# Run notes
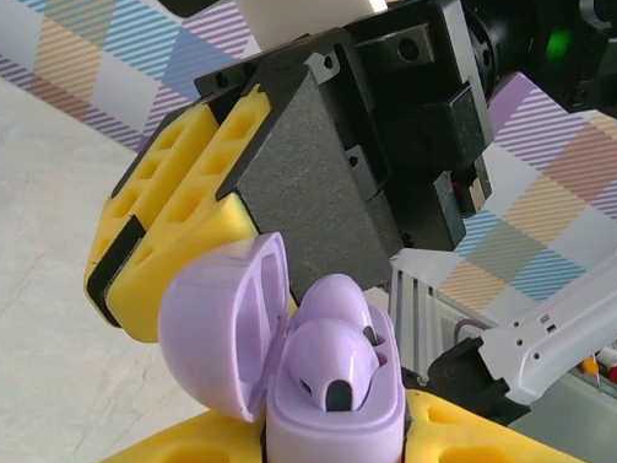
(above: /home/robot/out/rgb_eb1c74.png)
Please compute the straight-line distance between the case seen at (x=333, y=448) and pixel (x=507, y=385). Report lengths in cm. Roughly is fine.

about 40 centimetres

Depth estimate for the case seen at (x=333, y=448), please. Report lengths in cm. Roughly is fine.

about 6 centimetres

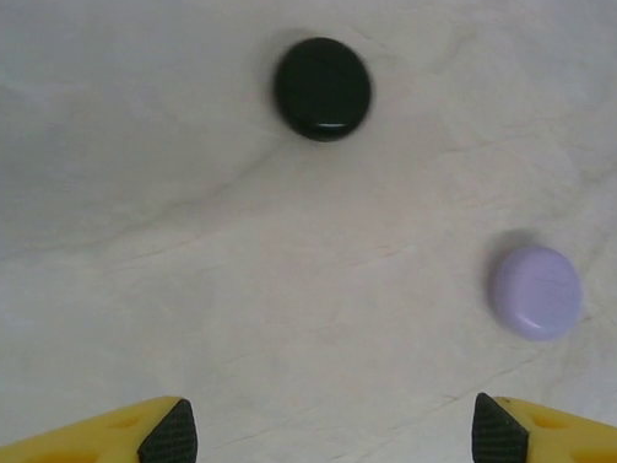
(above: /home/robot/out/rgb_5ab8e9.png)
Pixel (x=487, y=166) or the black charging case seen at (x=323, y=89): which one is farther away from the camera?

pixel (x=487, y=166)

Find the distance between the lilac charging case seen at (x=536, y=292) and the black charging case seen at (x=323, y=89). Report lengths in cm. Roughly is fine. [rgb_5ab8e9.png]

about 15 centimetres

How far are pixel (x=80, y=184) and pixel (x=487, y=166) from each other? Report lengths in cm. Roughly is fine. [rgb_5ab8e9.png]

about 20 centimetres

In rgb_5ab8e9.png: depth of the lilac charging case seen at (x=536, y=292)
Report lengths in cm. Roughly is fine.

about 24 centimetres

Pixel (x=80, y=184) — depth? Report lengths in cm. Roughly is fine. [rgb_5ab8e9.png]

about 21 centimetres

